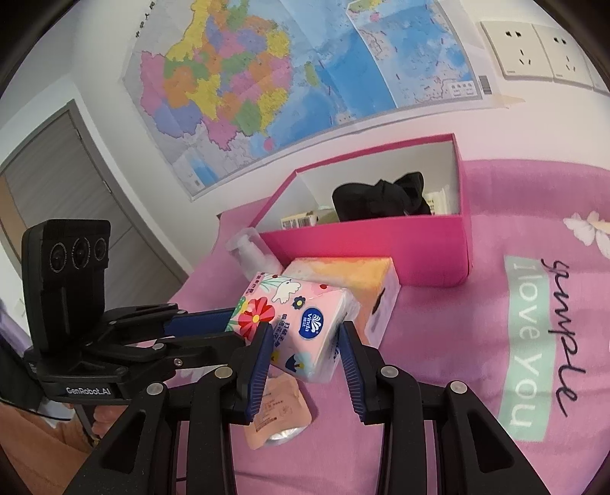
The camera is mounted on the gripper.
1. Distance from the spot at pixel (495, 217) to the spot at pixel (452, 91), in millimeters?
about 179 mm
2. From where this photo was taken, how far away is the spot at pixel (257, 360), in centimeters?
about 8.4 cm
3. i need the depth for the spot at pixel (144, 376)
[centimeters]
about 11.3 cm
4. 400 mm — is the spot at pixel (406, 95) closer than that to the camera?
yes
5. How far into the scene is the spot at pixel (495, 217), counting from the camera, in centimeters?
about 22.6 cm
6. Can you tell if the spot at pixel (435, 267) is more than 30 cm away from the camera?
no
